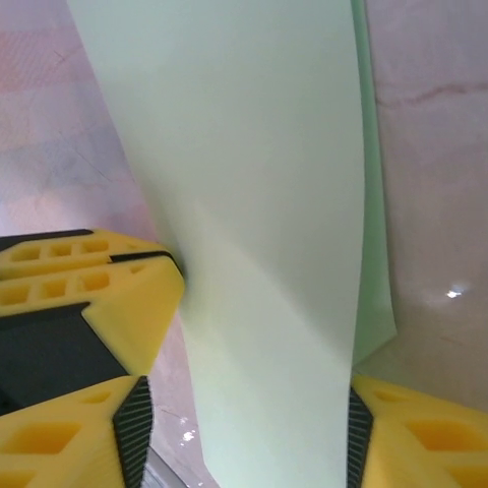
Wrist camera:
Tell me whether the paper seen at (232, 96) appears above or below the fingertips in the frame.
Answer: Above.
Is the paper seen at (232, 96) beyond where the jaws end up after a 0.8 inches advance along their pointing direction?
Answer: Yes.
